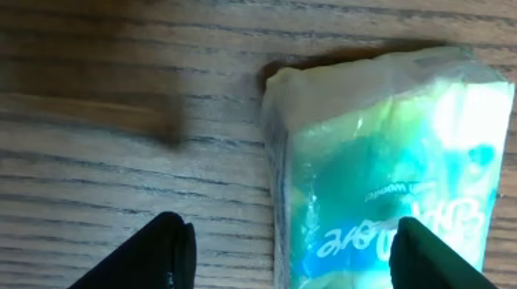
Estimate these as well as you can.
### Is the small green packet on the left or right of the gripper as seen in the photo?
right

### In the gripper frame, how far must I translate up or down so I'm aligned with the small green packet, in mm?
up: 24 mm

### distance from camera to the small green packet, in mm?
91 mm

